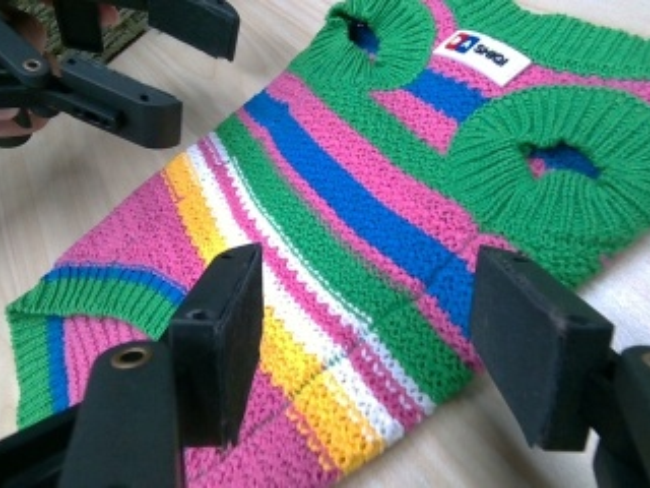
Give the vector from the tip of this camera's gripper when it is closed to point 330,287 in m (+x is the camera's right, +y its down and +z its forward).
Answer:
(-0.007, 0.008, 0.035)

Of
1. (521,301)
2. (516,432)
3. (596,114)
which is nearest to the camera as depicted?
(521,301)

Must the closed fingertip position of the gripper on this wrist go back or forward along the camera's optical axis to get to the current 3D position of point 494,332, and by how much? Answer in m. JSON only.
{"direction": "back", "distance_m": 0.027}

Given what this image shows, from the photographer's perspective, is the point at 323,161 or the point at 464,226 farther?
the point at 323,161

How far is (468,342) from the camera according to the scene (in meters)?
0.121

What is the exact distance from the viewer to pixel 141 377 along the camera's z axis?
0.205 feet

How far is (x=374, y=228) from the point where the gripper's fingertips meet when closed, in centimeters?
3.9

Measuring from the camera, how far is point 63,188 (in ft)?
0.855

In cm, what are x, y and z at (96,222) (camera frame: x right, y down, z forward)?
(-12.0, -1.1, 23.1)

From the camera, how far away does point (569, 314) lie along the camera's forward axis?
6.5 cm

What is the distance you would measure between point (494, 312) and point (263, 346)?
0.270 ft

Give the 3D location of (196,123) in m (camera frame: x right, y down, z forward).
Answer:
(-0.069, -0.065, 0.237)

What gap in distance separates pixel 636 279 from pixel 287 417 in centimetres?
10.6

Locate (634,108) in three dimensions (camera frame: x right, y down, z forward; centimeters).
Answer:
(9.4, -4.1, 13.3)

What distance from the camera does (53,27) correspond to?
27.6 cm

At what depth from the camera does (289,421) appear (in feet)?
0.423

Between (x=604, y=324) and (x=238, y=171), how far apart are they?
0.158 m

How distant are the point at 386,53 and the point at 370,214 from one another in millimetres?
83

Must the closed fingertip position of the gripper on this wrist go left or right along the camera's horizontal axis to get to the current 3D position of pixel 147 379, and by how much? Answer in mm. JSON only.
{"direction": "left", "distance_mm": 34}

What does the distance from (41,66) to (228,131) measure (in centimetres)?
8.1

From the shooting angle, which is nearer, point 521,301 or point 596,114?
point 521,301

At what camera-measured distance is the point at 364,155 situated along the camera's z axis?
0.165m

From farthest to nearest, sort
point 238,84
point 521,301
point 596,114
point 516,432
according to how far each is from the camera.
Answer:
1. point 238,84
2. point 596,114
3. point 516,432
4. point 521,301

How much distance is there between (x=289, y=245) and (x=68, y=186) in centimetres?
17.3

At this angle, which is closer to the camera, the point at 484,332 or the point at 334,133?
the point at 484,332

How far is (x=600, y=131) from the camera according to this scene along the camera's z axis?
5.30 inches

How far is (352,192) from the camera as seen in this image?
16.0 cm
